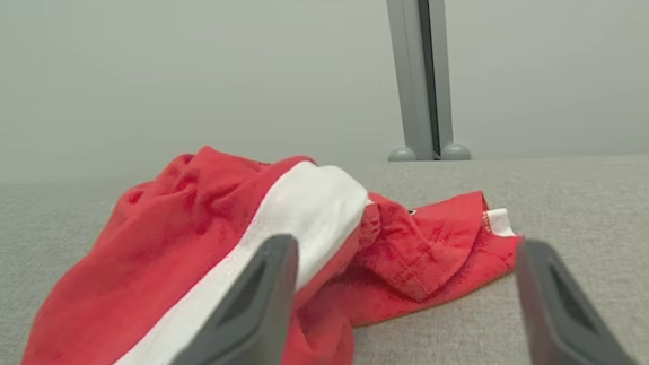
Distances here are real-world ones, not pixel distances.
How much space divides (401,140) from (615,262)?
481 mm

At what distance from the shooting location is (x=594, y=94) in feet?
2.045

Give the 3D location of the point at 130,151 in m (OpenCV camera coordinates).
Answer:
(-0.280, -0.043, 0.866)

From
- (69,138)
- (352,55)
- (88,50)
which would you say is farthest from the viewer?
(69,138)

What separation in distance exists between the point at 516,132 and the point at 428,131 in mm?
112

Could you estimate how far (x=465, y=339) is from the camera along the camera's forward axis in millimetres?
232

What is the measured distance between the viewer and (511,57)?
63.5cm

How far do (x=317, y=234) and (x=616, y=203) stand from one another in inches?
8.27

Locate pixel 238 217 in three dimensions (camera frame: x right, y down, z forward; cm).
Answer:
(-3.0, 1.2, 20.1)

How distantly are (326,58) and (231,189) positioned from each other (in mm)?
523

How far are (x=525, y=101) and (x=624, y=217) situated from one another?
38.6 cm

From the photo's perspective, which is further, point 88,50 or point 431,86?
point 88,50

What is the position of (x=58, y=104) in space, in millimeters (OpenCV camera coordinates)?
(-376, -110, 863)

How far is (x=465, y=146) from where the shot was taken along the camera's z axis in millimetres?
708

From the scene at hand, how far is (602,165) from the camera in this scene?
37.3cm

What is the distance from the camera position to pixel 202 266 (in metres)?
0.198

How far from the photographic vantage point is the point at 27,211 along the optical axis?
0.463m

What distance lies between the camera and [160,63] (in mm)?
778

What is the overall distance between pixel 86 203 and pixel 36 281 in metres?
0.112

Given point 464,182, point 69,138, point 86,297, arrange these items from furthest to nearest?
point 69,138, point 464,182, point 86,297

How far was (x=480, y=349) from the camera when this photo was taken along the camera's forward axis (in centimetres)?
22.4

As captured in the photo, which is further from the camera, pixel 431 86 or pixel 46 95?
pixel 46 95
